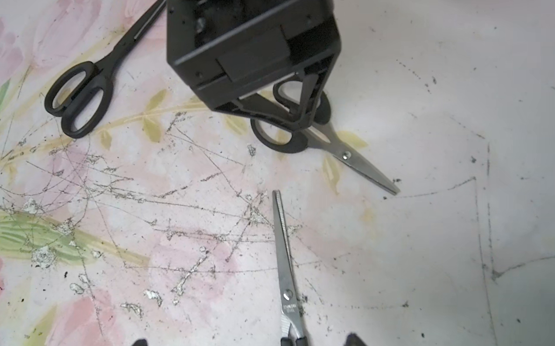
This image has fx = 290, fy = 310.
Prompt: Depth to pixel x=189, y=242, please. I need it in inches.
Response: ~8.6 inches.

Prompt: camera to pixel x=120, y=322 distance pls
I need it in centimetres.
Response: ~20.8 centimetres.

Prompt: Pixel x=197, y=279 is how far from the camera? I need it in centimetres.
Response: ~20.8 centimetres.

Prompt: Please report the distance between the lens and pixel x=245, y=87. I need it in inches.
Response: ~5.2 inches.

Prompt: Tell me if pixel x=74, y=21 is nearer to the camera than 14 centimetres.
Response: No.

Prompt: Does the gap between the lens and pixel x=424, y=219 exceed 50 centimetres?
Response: No.

